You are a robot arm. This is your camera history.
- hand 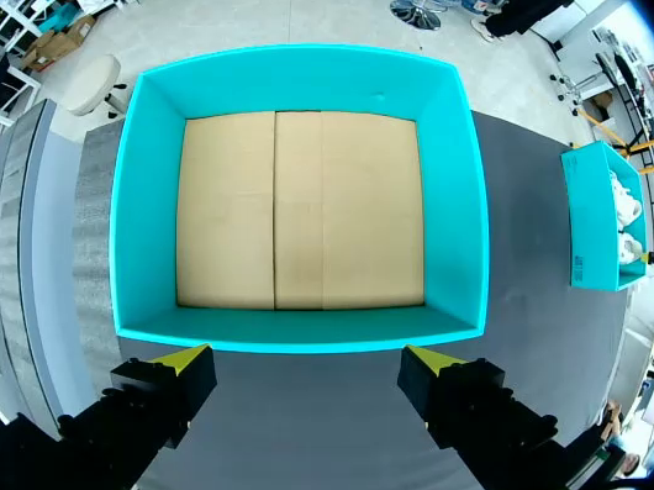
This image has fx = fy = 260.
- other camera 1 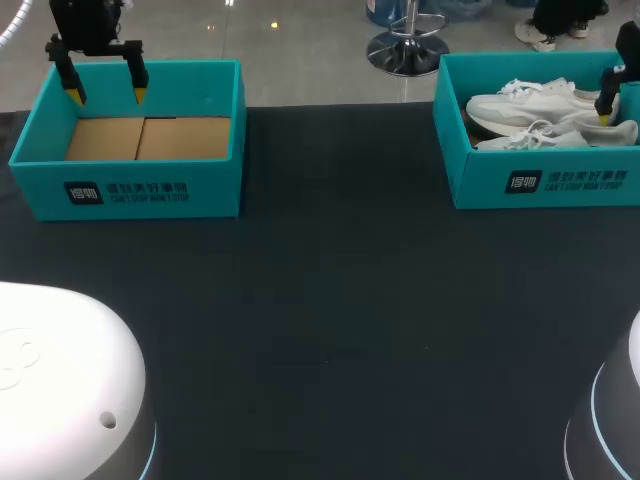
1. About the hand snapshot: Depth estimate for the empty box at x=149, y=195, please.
256mm
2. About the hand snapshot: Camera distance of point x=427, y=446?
352mm
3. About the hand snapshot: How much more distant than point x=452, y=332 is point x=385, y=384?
129mm
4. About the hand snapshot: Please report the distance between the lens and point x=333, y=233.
343mm
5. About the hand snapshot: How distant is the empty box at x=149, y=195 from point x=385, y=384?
415mm
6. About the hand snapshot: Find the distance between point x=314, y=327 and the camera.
255mm
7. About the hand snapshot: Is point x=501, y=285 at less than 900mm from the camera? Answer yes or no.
yes
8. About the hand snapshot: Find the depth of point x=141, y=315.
230mm
